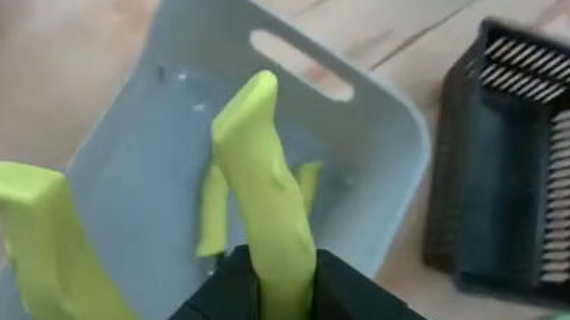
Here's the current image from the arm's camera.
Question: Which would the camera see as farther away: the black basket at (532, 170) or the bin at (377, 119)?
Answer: the black basket

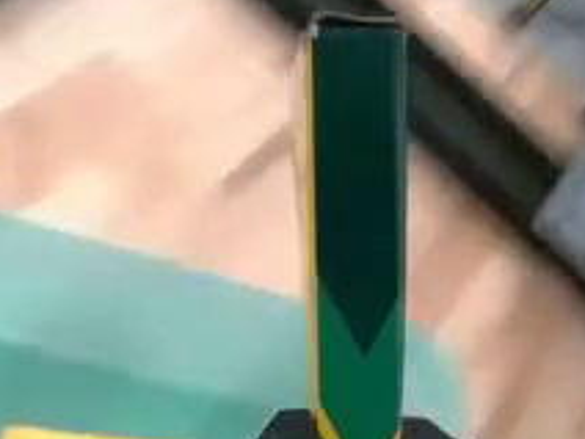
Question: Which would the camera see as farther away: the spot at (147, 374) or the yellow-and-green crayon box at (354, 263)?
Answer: the spot at (147, 374)

